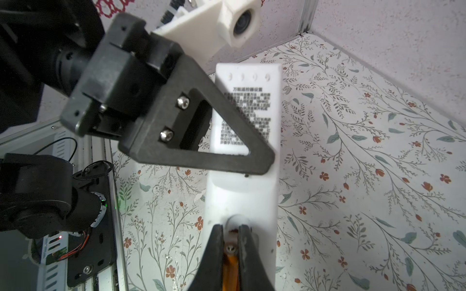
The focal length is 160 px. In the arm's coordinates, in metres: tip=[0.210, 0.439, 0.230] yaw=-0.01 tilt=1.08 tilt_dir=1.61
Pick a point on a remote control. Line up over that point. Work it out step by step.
Remote control: pixel (242, 199)
Going straight down, the gripper lands at: (229, 234)
Offset right in the picture ≈ 0.009 m
Offset up in the picture ≈ 0.018 m
Picture right, in the arm's axes = (cos(yaw), sin(yaw)) = (cos(-0.01), sin(-0.01)) = (1.000, -0.010)
Picture up, in the arm's axes = (-sin(yaw), cos(yaw)) = (0.010, 1.000)
Move = offset right × picture right + offset up × picture up = 0.009 × (1.000, -0.010) + 0.018 × (0.010, 1.000) = (0.009, 0.018) m
Goal = tip + move = (0.210, 0.439) + (0.009, 0.018) = (0.219, 0.457) m
Distance to move = √(0.009² + 0.018²) = 0.02012 m
Lined up before moving (within 0.02 m)? 0.02012 ≥ 0.02, so no
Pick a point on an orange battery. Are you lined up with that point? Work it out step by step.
Orange battery: pixel (230, 269)
Going straight down, the gripper lands at: (229, 234)
Offset right in the picture ≈ 0.001 m
Offset up in the picture ≈ -0.015 m
Picture right, in the arm's axes = (cos(yaw), sin(yaw)) = (cos(-0.01), sin(-0.01)) = (1.000, -0.010)
Picture up, in the arm's axes = (-sin(yaw), cos(yaw)) = (0.010, 1.000)
Move = offset right × picture right + offset up × picture up = 0.001 × (1.000, -0.010) + (-0.015) × (0.010, 1.000) = (0.001, -0.015) m
Goal = tip + move = (0.210, 0.439) + (0.001, -0.015) = (0.211, 0.424) m
Distance to move = √(0.001² + (-0.015)²) = 0.015 m
Lined up (within 0.02 m)? 0.015 < 0.02, so yes
